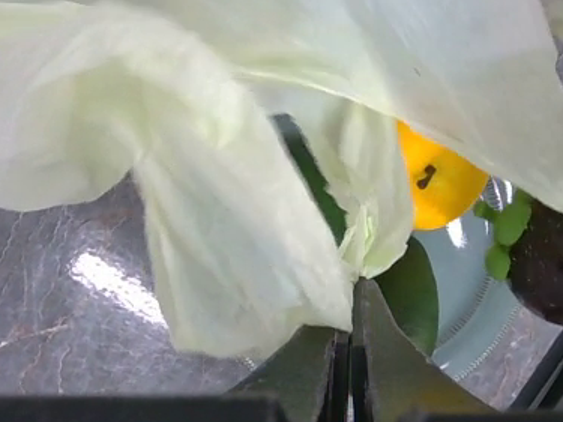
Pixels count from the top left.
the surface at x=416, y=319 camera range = 0.317m
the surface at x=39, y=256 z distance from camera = 0.331m
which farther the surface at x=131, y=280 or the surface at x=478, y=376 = The surface at x=478, y=376
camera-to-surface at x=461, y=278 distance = 0.380m
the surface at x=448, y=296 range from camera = 0.379m
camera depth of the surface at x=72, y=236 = 0.333m
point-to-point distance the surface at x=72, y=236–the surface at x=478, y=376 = 0.283m
